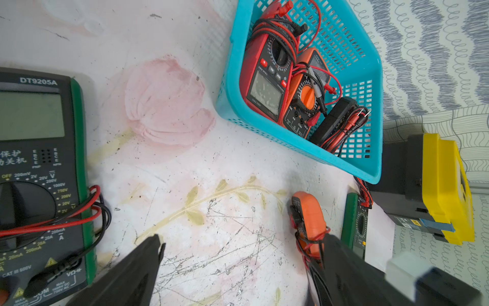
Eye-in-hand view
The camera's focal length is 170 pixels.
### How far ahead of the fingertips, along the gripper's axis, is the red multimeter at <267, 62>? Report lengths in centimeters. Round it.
Approx. 21 centimeters.

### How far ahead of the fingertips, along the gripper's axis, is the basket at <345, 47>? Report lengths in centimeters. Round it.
Approx. 34 centimeters.

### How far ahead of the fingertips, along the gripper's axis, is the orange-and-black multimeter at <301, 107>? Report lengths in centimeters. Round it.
Approx. 23 centimeters.

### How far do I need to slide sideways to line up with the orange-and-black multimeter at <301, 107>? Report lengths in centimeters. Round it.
Right by 10 centimeters.

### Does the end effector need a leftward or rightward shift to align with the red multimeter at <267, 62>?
Right.

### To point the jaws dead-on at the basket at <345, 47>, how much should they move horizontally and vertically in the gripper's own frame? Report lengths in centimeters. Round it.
Right by 21 centimeters, up by 10 centimeters.

